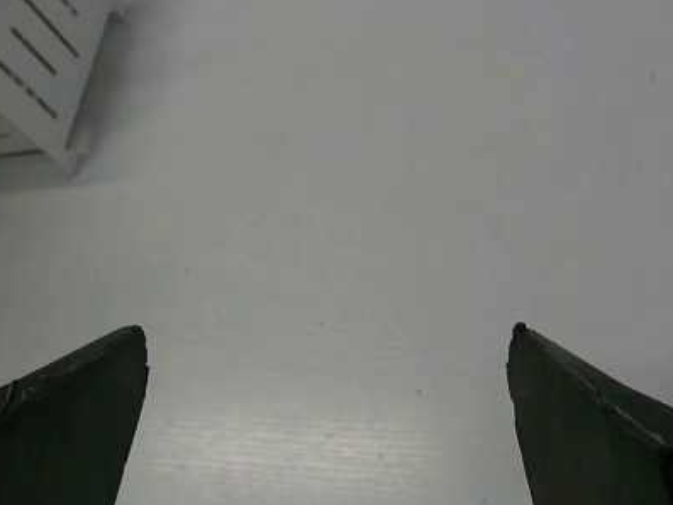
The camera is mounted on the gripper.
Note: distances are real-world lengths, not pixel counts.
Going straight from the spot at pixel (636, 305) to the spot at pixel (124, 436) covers 12.1 in.
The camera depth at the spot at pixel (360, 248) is 16.9 in.
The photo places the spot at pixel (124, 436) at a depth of 5.4 in.
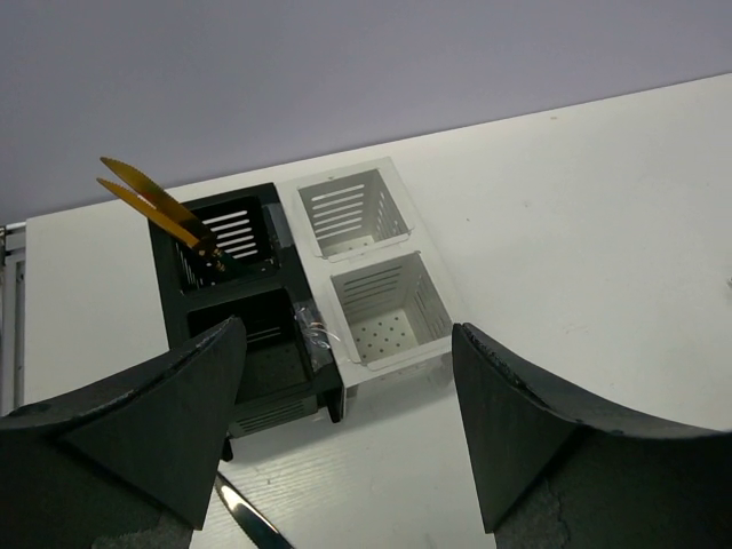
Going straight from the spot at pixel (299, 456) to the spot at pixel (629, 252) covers 17.5 in.
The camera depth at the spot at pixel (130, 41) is 15.3 in.
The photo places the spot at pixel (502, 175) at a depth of 22.8 in.
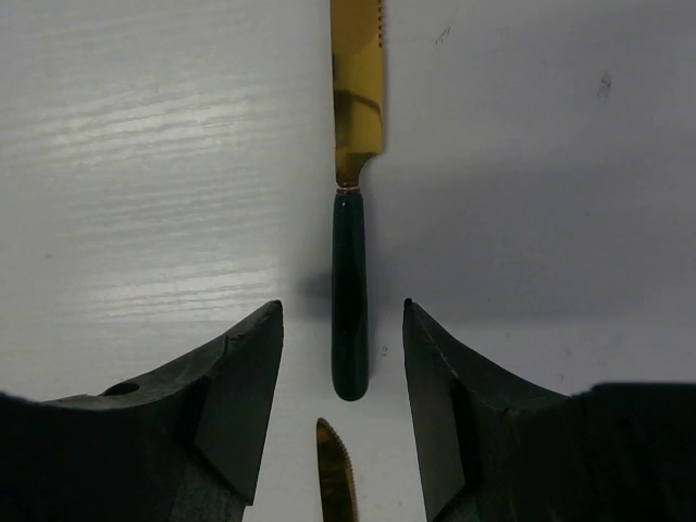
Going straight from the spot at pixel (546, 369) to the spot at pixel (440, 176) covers 3.5 in.
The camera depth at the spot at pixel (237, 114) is 5.5 in.
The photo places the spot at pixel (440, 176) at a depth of 5.7 in.
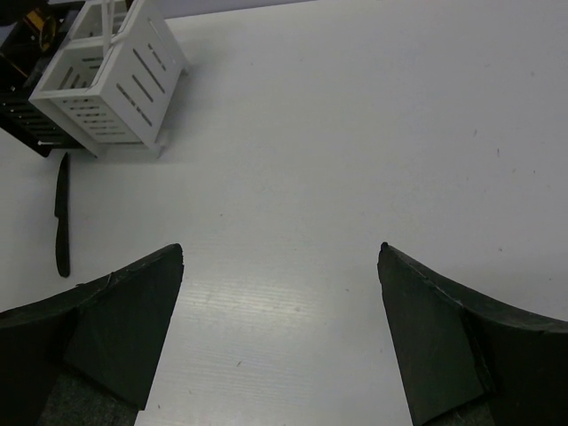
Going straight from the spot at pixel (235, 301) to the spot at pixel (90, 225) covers 9.8 in.
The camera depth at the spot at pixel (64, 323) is 2.9 in.
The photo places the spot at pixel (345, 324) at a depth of 14.1 in.
